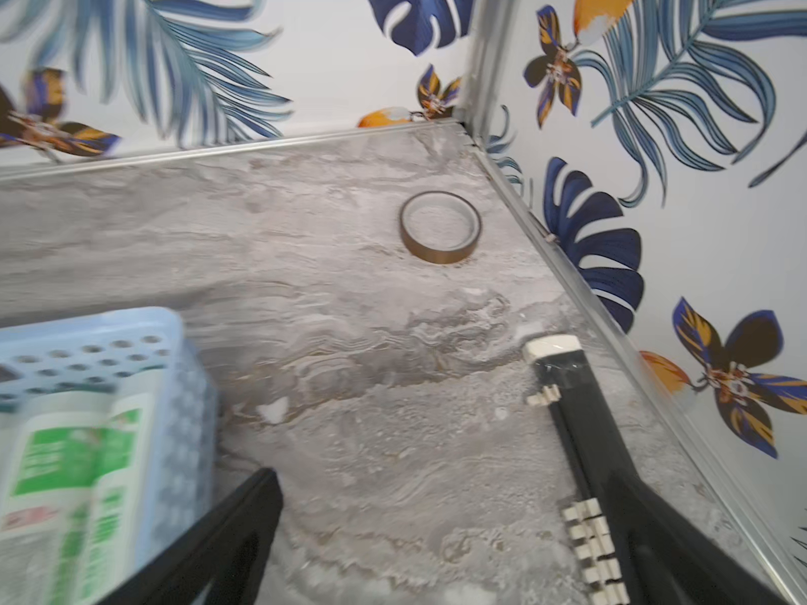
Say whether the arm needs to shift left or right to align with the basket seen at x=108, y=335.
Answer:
Left
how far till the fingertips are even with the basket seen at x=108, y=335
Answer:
~10.0 cm
